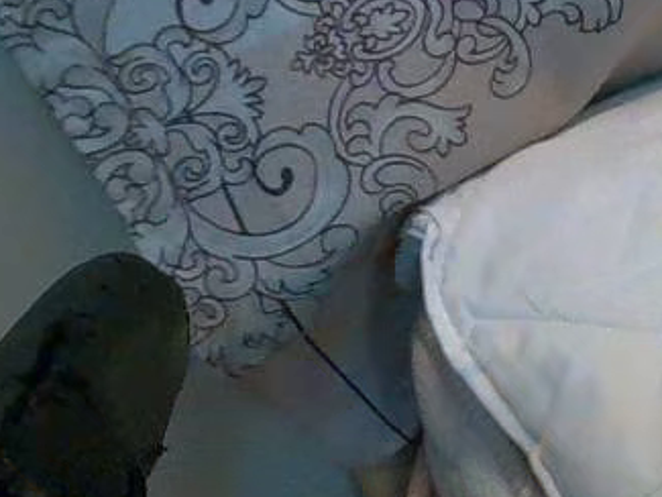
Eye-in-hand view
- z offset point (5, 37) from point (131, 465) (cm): 23
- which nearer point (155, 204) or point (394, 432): point (155, 204)
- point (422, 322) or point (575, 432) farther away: point (422, 322)
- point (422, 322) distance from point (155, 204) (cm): 13
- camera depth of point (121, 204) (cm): 34
